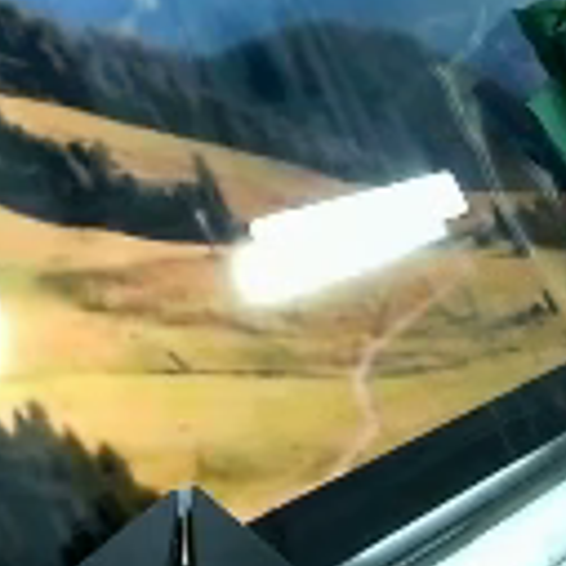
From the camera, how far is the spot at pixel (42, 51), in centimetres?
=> 54.1
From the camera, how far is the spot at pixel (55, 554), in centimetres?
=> 44.9
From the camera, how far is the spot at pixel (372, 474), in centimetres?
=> 59.7
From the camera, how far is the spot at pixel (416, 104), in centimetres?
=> 74.3
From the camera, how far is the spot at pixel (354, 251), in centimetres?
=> 64.8
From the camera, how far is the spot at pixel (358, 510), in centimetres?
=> 58.0
